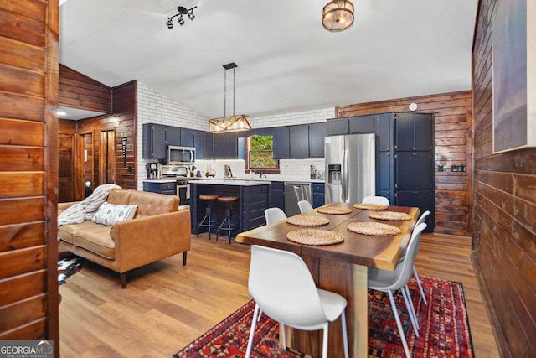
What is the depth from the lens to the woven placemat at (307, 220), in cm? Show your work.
Edge pixels: (285, 220), (329, 220)
True size parallel to the image plane ≈ 35.6 cm
Apparent size = 329 − 285 = 44 px
Focal length ≈ 280 px
Distance = focal length × true size ÷ apparent size = 280 × 35.6 ÷ 44 = 226.5 cm
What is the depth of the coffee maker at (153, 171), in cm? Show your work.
Edge pixels: (152, 162), (152, 179)
True size parallel to the image plane ≈ 36.2 cm
Apparent size = 179 − 162 = 17 px
Distance = focal length × true size ÷ apparent size = 280 × 36.2 ÷ 17 = 596.2 cm
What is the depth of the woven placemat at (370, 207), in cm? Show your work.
Edge pixels: (352, 206), (388, 207)
True size parallel to the image plane ≈ 37.4 cm
Apparent size = √((388 − 352)² + (207 − 206)²) = 36 px
Distance = focal length × true size ÷ apparent size = 280 × 37.4 ÷ 36 = 290.9 cm
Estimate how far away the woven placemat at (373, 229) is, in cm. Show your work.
Edge pixels: (347, 226), (401, 231)
True size parallel to the image plane ≈ 37.5 cm
Apparent size = √((401 − 347)² + (231 − 226)²) = 54 px
Distance = focal length × true size ÷ apparent size = 280 × 37.5 ÷ 54 = 194.4 cm
